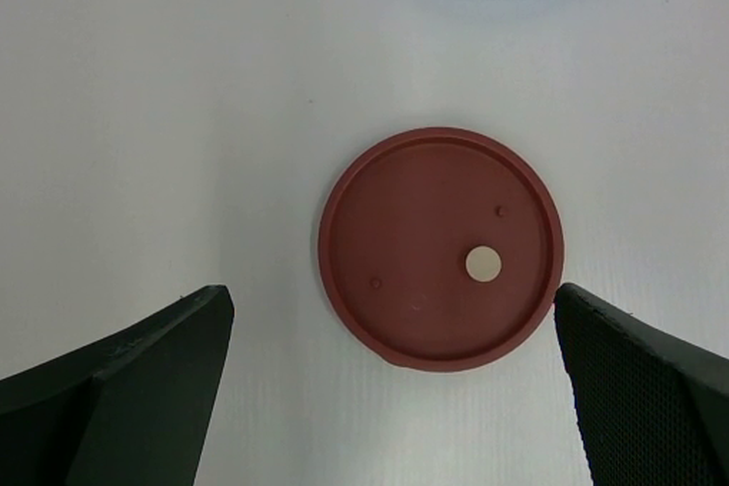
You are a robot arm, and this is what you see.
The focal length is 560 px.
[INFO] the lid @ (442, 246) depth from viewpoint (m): 0.337
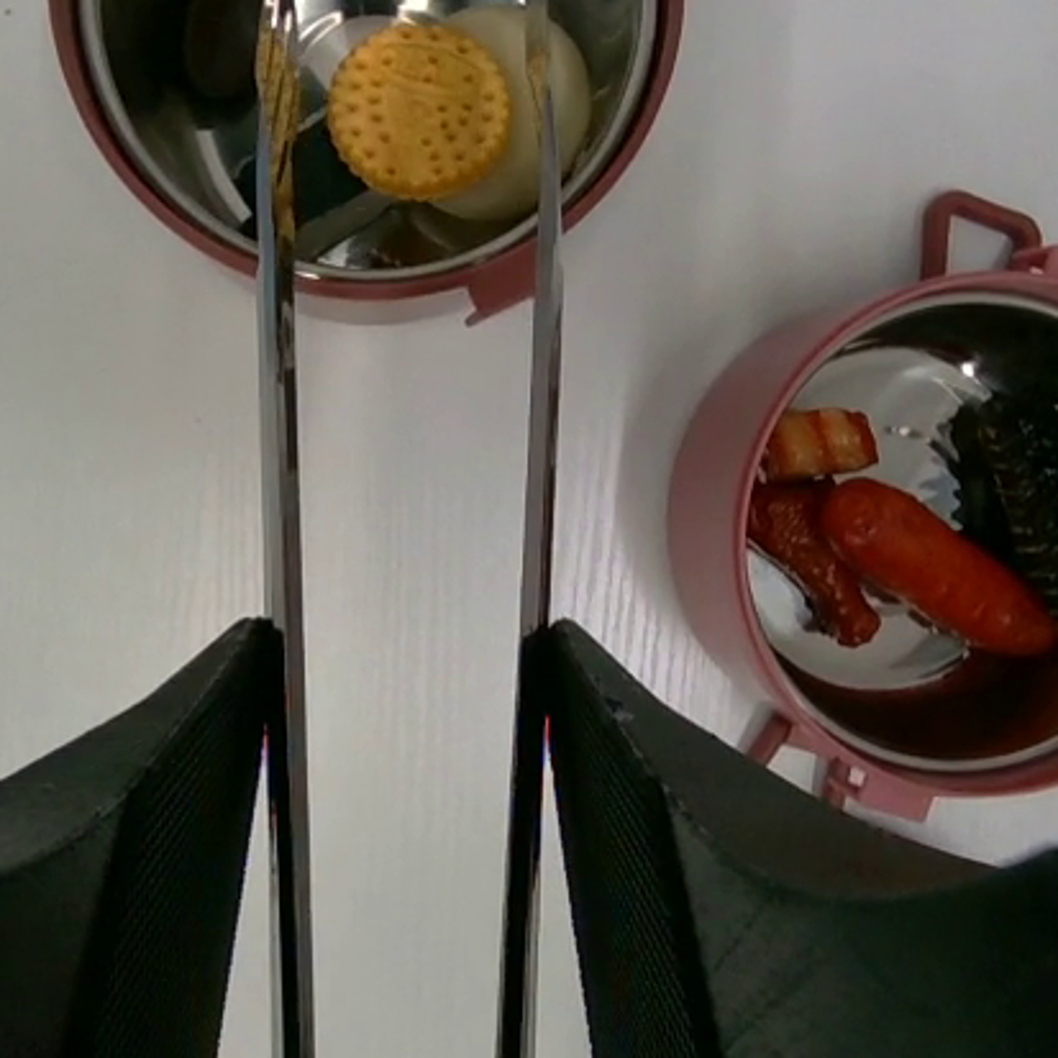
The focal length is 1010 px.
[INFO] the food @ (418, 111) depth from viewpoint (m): 0.261
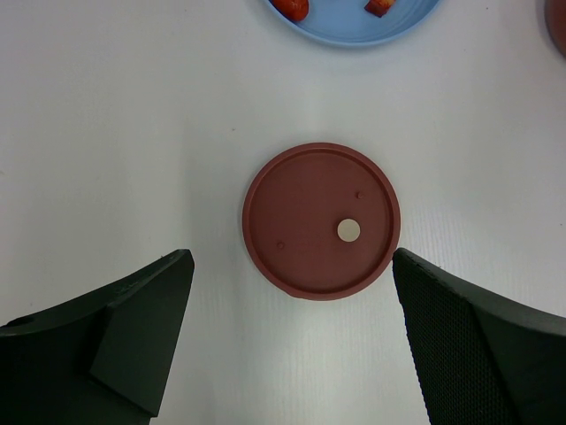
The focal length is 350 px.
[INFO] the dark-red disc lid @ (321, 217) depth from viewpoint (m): 0.325
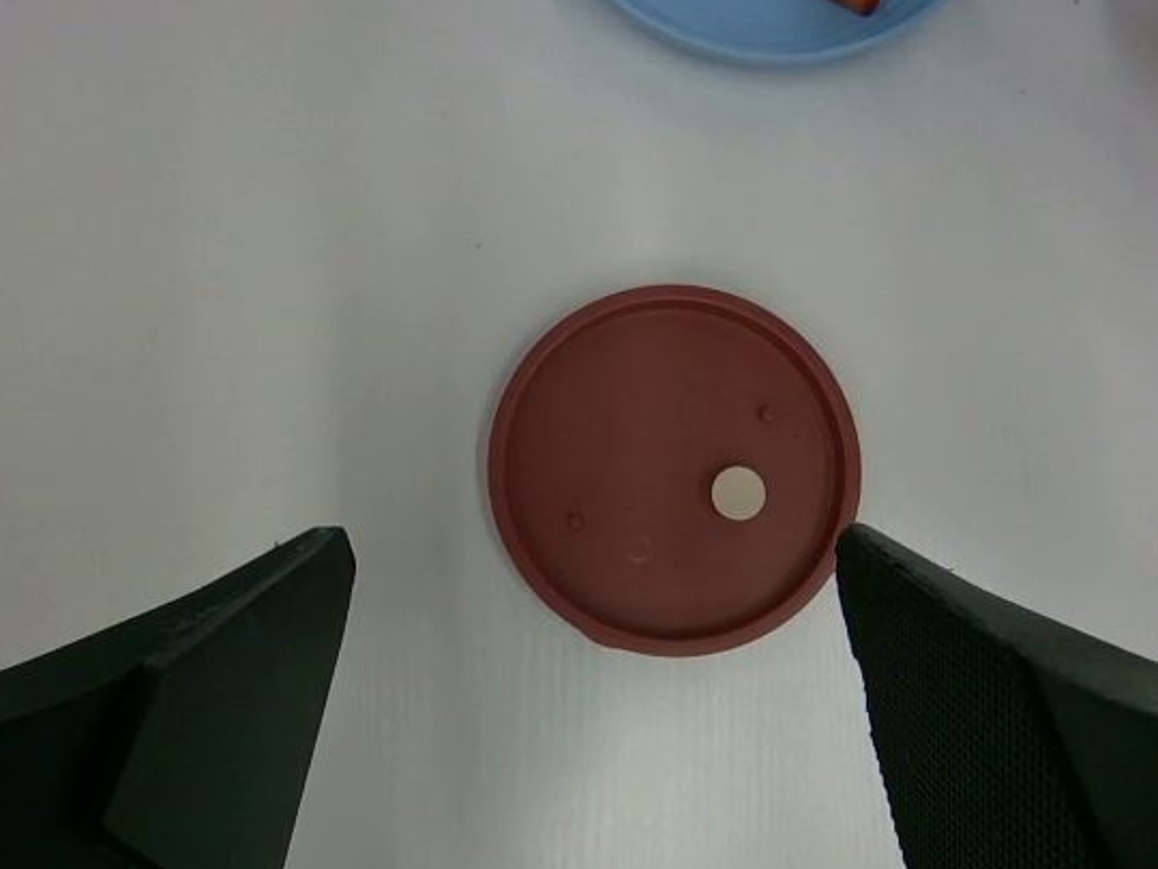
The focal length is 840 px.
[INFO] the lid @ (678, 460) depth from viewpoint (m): 0.333
